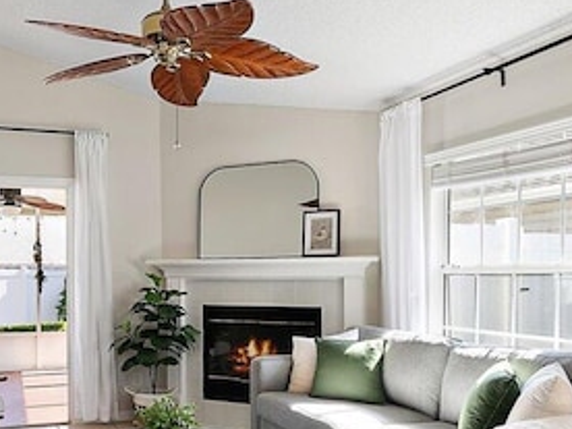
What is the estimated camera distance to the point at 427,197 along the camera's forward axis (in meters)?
4.88

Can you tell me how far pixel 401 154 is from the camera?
4.95m

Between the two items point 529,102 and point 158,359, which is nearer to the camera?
point 529,102

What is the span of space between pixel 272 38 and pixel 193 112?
4.80 feet

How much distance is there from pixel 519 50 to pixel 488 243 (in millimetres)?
1178

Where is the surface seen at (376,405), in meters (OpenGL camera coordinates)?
(0.52, -1.14, -3.82)

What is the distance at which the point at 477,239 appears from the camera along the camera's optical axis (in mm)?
4517

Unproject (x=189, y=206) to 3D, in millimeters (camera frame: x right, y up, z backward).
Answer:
(-850, 64, -5461)

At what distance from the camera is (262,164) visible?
544cm

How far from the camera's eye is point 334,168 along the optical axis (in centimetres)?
543

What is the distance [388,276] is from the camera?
16.2ft

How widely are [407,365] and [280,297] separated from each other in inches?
58.9

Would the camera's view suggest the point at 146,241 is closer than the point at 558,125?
No

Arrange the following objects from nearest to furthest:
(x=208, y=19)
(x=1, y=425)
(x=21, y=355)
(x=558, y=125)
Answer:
1. (x=208, y=19)
2. (x=558, y=125)
3. (x=1, y=425)
4. (x=21, y=355)

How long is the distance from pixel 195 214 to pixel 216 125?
77 centimetres

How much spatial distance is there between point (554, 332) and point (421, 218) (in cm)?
127

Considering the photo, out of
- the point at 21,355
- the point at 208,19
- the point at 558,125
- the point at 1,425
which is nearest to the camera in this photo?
the point at 208,19

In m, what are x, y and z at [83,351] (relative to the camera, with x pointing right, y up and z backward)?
(-1.68, -1.13, -5.00)

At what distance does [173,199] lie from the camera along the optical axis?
17.9 ft

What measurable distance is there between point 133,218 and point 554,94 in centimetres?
319

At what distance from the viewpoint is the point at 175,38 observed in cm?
250

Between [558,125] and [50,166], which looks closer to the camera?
[558,125]

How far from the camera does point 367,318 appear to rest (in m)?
5.14
